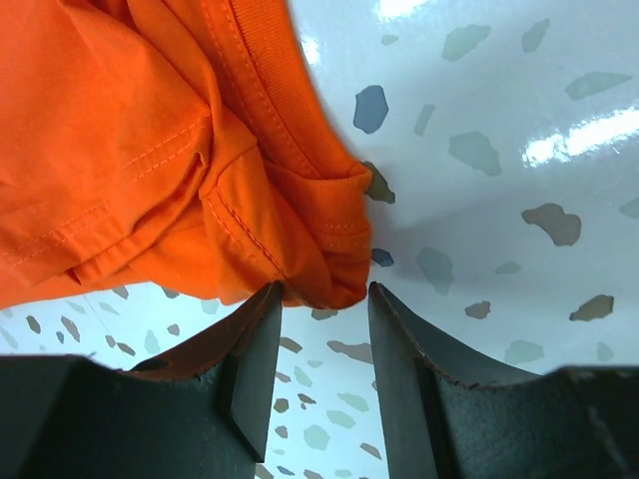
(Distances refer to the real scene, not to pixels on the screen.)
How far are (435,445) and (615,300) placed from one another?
11.1 cm

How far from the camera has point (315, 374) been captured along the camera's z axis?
0.658ft

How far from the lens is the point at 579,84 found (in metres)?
0.11

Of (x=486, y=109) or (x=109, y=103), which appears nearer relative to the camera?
(x=486, y=109)

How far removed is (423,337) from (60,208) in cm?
17.8

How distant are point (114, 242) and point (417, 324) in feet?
0.47

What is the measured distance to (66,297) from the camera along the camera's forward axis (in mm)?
247

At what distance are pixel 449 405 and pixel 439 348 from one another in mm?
34

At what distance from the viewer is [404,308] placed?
11.5 cm

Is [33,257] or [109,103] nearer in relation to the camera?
[109,103]

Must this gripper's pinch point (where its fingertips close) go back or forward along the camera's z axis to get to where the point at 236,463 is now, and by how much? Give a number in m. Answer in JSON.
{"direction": "back", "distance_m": 0.069}

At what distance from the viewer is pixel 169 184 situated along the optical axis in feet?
0.47

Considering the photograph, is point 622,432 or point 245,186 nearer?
point 622,432

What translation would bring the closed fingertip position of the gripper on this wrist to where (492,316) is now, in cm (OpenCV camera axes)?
(6.6, 1.0, 0.3)

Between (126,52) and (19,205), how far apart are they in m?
0.11

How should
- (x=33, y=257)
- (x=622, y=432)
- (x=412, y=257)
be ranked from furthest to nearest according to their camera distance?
(x=33, y=257), (x=412, y=257), (x=622, y=432)

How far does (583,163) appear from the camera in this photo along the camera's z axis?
0.12 meters

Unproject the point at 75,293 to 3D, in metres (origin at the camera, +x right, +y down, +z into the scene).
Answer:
(-0.143, 0.027, 0.220)

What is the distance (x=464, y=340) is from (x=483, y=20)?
0.12 m

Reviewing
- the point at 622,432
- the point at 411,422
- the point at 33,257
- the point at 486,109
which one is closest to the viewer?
the point at 622,432

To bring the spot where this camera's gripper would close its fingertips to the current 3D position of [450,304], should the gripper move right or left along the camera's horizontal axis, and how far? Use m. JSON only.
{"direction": "right", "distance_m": 0.051}

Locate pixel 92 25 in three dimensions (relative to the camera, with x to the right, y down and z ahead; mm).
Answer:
(-80, -75, 133)

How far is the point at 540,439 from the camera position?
3.7cm

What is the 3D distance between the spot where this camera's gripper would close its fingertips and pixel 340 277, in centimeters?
1.0

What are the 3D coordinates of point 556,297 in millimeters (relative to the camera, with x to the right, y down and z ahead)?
(83, 19, 140)

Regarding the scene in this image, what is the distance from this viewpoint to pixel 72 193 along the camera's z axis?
0.587ft

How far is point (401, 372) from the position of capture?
0.09 metres
